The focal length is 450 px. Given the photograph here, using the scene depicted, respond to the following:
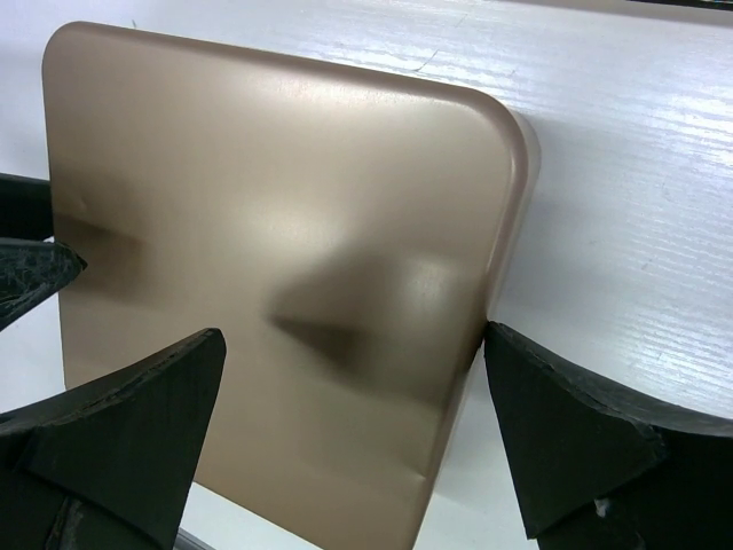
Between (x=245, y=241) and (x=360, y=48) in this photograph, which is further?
(x=360, y=48)

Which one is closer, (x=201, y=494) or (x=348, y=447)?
(x=348, y=447)

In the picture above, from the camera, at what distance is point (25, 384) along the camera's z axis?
0.376 m

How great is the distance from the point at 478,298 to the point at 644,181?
0.084 meters

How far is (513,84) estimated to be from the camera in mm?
170

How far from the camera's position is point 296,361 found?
0.533 feet

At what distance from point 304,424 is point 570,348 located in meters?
0.113

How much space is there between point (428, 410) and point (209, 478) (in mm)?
110

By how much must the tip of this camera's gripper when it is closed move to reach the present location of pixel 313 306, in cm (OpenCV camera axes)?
(-1.4, -1.0, 0.4)

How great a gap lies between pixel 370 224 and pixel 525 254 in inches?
3.14

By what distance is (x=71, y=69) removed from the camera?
0.547 ft

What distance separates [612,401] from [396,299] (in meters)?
0.070

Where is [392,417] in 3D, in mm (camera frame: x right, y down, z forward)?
(8, 47, 153)

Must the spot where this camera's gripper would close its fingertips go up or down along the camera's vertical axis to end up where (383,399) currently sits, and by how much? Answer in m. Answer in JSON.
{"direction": "down", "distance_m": 0.022}

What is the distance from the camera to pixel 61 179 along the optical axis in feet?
0.604

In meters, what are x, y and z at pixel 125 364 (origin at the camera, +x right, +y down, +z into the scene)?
(-0.106, 0.038, 0.196)

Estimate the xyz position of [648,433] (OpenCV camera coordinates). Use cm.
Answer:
(4.0, 2.2, 6.3)

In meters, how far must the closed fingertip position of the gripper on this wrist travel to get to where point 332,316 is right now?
0.010

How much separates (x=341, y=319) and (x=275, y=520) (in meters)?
0.100

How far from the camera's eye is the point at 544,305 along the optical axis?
0.615 ft

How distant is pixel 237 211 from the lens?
0.509ft

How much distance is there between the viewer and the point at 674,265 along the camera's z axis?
6.46 inches

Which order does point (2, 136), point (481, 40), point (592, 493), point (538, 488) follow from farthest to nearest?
point (2, 136), point (481, 40), point (538, 488), point (592, 493)

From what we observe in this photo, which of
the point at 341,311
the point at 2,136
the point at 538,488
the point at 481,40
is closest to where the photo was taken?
the point at 538,488

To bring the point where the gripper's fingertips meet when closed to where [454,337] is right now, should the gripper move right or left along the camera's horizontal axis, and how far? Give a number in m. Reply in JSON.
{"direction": "right", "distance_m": 0.031}

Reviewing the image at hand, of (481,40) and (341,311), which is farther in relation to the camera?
(481,40)

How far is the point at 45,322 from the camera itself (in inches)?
13.41
